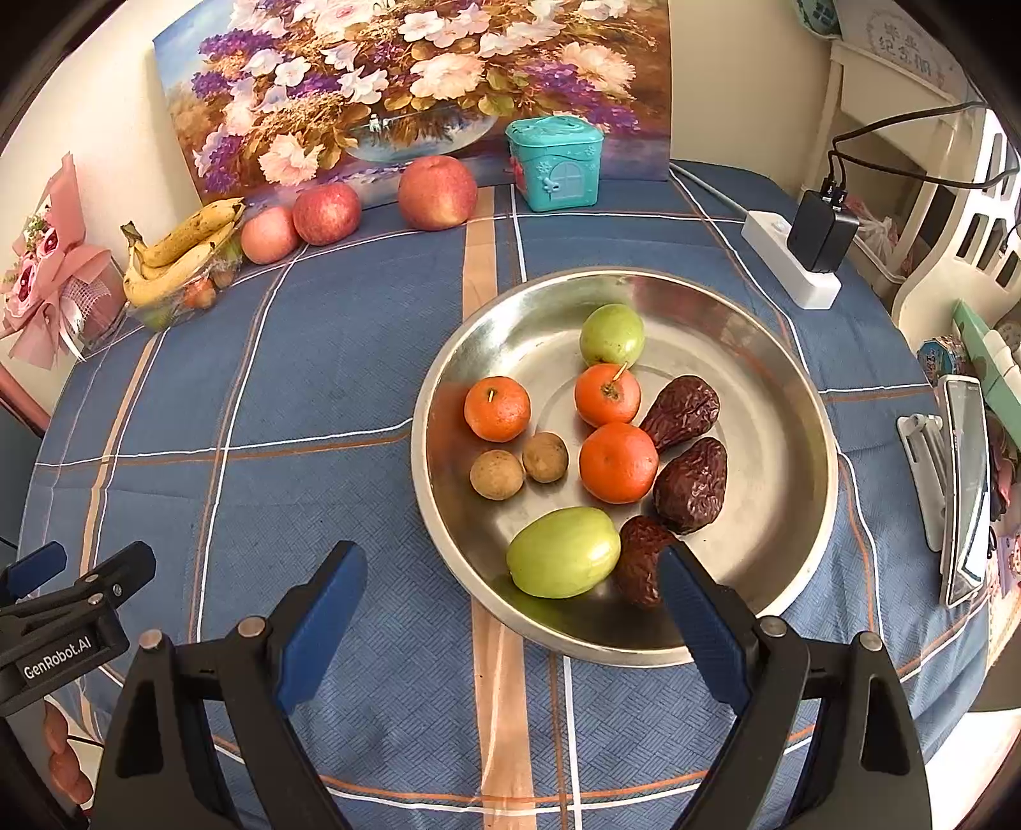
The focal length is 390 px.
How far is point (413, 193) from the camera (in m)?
0.293
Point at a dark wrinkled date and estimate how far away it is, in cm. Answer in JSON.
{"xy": [686, 410], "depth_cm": 18.9}
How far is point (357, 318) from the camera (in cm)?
27.7
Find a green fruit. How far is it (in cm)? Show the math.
Location: (568, 548)
Edge pixels: (512, 578), (615, 529)
Size in the image = sqrt((615 - 512)^2 + (578 - 529)^2) = 114 px
Physical size: about 4.9 cm
Distance = focal length * physical size / size in the image = 390 * 4.9 / 114 = 16.8 cm
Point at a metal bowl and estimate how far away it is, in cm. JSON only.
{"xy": [767, 540], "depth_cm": 16.9}
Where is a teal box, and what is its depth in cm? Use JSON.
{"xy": [554, 150], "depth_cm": 27.2}
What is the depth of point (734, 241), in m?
0.296
